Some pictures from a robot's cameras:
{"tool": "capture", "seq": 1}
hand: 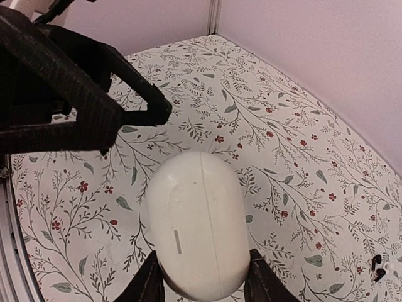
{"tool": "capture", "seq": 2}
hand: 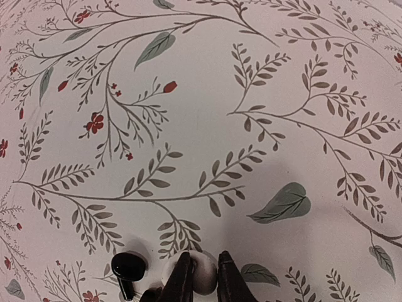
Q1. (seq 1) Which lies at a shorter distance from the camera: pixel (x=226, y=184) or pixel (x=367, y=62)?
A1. pixel (x=226, y=184)

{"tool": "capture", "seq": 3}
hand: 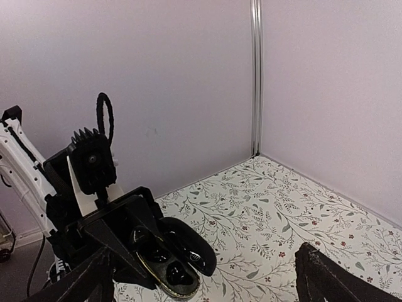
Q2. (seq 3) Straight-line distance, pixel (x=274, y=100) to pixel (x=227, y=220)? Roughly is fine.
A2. 48 centimetres

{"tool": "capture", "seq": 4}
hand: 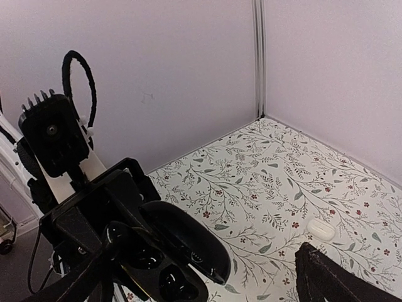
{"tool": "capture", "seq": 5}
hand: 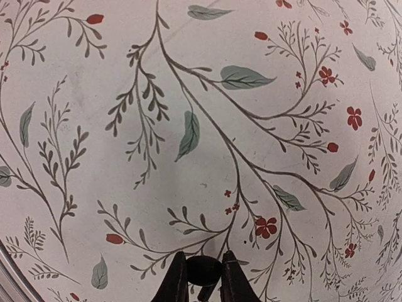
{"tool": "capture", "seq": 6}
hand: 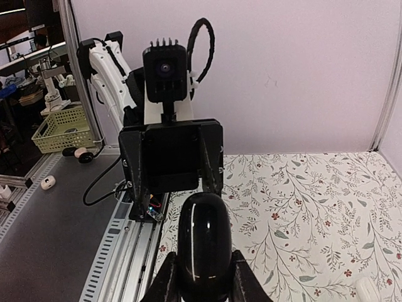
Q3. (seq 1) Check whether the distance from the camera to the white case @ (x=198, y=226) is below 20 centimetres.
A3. yes

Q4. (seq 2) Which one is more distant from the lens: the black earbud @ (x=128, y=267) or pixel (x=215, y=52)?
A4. pixel (x=215, y=52)

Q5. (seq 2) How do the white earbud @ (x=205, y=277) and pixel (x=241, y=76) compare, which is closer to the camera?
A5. the white earbud @ (x=205, y=277)

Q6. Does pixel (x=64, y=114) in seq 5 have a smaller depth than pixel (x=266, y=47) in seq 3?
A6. yes

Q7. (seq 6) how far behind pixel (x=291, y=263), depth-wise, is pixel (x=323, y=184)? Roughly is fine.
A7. 16 centimetres

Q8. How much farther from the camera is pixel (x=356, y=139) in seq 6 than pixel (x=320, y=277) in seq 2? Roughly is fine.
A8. 55 centimetres

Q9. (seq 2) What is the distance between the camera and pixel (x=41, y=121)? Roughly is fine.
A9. 13 centimetres

